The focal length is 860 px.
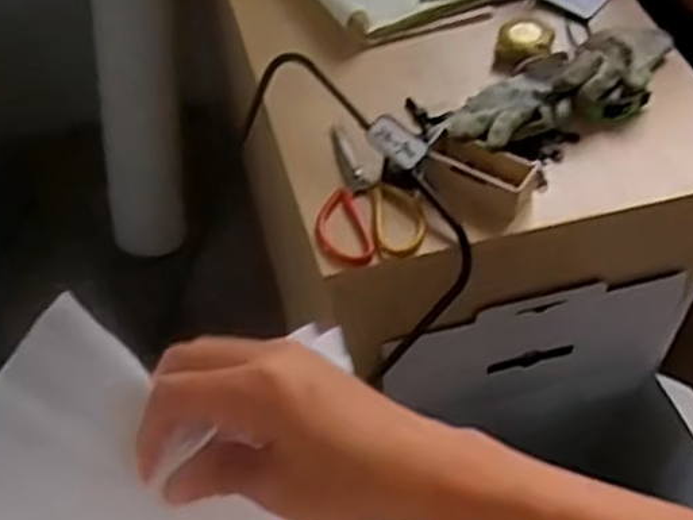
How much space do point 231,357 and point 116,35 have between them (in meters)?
1.37

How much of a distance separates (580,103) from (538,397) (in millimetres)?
369

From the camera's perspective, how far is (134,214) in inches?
66.22

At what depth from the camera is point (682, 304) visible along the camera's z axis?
3.390 ft

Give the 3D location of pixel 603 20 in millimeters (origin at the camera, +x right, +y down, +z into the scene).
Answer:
(311, -288, 1042)

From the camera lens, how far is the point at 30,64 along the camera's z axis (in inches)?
69.33

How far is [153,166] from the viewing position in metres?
1.66

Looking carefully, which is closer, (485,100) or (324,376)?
(324,376)

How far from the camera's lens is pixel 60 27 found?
1750 millimetres

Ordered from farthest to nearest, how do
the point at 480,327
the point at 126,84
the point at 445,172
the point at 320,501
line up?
the point at 126,84, the point at 480,327, the point at 445,172, the point at 320,501

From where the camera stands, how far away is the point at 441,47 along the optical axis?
1025 mm

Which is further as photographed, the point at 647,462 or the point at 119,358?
the point at 647,462

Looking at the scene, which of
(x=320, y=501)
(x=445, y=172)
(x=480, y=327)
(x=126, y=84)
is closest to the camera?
(x=320, y=501)

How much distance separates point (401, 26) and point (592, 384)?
0.50m

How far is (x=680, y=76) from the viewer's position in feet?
3.20

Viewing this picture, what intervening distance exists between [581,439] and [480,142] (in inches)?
18.49

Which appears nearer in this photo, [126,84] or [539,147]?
[539,147]

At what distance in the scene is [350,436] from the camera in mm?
298

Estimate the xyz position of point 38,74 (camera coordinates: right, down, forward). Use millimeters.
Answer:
(-619, -371, 1769)

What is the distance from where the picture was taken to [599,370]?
1.05 meters

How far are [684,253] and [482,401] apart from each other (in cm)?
29.2

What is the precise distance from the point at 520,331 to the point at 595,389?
0.15 metres

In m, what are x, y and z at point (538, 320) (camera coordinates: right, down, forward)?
(0.225, 0.072, 0.997)
